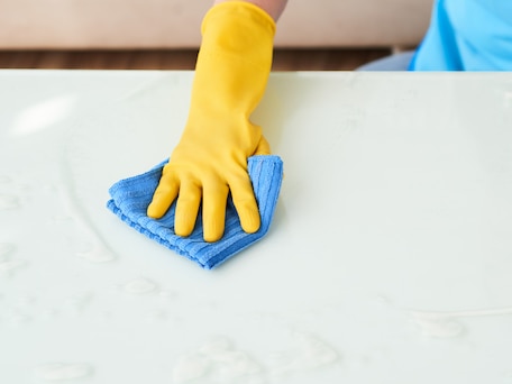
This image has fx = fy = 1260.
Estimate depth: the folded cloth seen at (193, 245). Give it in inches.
Approx. 54.8 in

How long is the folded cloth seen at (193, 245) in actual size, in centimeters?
Approx. 18.5 cm

